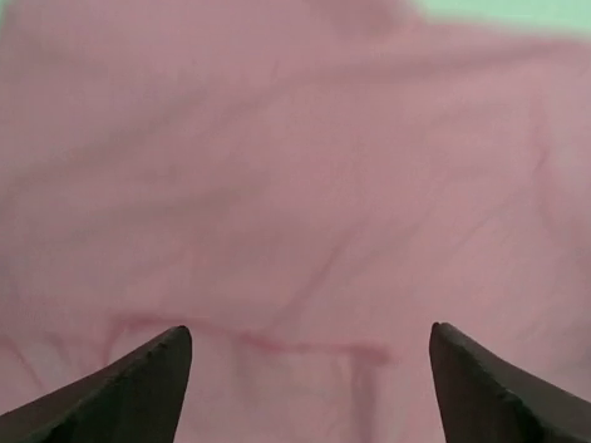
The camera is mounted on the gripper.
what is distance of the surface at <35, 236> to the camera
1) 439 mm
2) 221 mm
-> 2
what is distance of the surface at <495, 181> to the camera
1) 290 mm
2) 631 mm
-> 1
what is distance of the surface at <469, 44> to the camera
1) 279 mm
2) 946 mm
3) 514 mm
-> 1
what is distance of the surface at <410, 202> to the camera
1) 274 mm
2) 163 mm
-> 1
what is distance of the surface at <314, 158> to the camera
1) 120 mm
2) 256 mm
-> 2
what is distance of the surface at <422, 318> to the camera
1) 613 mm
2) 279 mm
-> 2
